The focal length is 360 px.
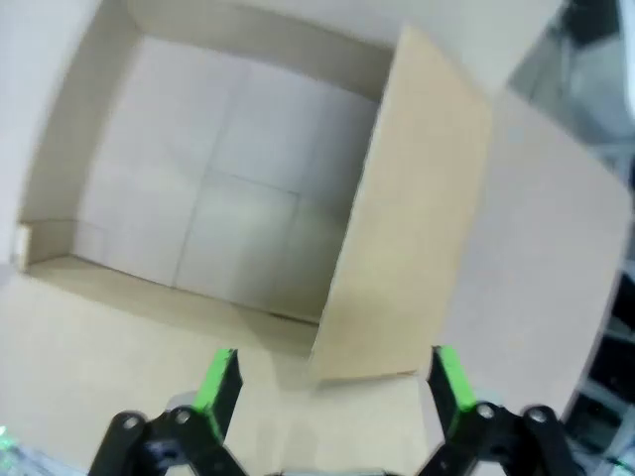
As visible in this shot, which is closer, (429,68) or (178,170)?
(429,68)

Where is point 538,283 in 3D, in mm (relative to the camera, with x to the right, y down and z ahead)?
(297, 48, 418)

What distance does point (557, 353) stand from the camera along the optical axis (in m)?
0.44

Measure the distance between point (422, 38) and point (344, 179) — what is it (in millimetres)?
170

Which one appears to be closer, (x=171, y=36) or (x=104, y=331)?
(x=104, y=331)

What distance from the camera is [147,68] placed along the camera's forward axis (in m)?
0.31

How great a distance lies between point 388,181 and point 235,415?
178 millimetres

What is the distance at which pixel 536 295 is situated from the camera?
0.42 meters

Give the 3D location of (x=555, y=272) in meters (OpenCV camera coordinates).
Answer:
(0.330, 0.035, 0.423)

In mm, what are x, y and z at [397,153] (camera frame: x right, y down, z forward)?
(50, -59, 216)

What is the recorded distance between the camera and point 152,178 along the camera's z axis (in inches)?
12.83

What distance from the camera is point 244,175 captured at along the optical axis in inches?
13.43

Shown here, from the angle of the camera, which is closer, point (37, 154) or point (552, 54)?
point (37, 154)

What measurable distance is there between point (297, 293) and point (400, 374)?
0.14 m

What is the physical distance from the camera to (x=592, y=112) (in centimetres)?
143.2

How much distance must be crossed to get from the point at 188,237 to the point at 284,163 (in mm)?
120

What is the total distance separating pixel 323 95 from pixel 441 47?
5.66 inches

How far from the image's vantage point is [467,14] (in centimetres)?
20.4

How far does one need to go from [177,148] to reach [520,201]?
1.321 ft

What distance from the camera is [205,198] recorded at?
33.7cm

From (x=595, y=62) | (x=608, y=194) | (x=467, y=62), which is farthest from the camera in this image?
(x=595, y=62)

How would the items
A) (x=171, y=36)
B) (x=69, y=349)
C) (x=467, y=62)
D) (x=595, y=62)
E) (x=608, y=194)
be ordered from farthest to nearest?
(x=595, y=62) > (x=608, y=194) > (x=171, y=36) > (x=467, y=62) > (x=69, y=349)

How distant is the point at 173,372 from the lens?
22.5cm
